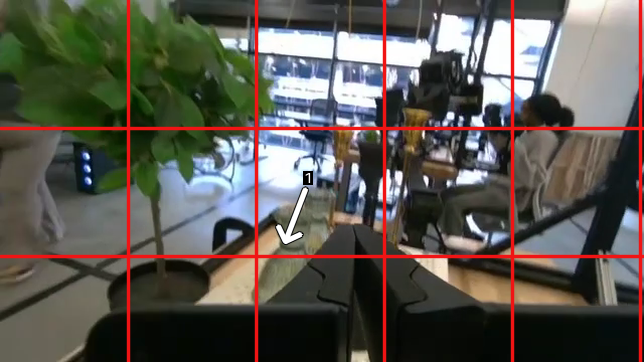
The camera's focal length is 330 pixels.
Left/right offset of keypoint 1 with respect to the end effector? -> 4.9 cm left
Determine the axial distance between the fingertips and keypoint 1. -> 18.3 cm
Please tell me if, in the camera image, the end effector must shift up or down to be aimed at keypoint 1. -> down
